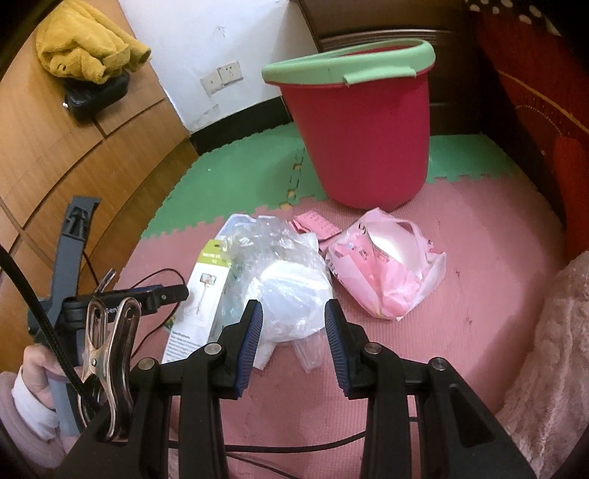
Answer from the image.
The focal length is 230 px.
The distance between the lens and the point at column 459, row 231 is 27.8 centimeters.
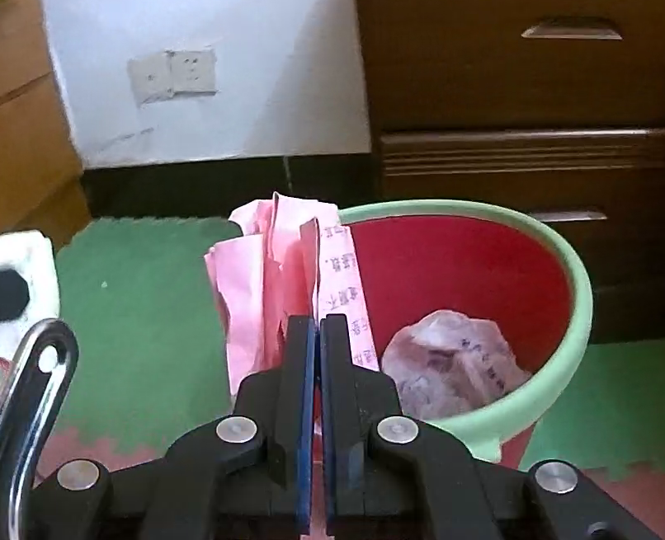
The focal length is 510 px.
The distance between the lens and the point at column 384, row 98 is 45.1 centimeters.
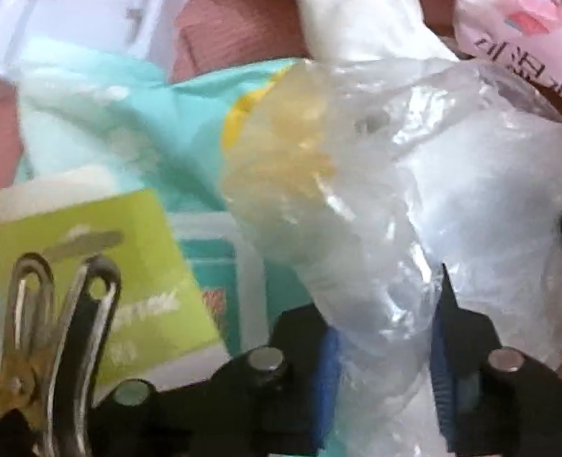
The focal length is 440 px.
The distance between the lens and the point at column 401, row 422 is 11.1 centimeters.
